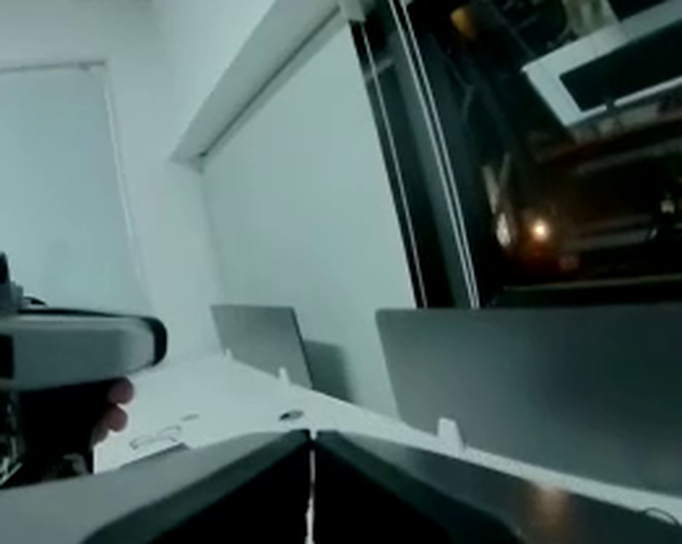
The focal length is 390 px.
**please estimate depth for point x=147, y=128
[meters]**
1.74 meters

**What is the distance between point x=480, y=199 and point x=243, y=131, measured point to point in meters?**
0.98 meters

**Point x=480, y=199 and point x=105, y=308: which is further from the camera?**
point x=105, y=308

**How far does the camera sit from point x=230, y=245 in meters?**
1.75 meters

